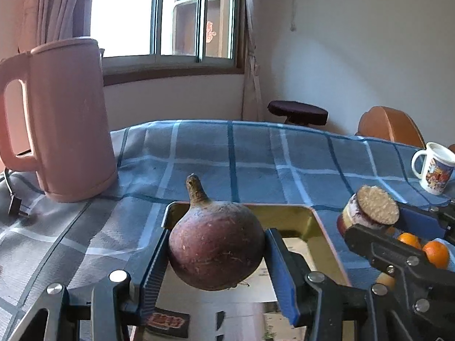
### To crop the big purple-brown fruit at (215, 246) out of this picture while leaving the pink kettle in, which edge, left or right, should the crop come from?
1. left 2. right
2.

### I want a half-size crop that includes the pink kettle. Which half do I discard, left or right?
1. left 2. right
2.

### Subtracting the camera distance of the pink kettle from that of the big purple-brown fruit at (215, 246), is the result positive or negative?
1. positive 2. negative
2.

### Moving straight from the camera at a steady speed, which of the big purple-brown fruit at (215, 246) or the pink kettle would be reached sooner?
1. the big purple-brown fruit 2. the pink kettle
1.

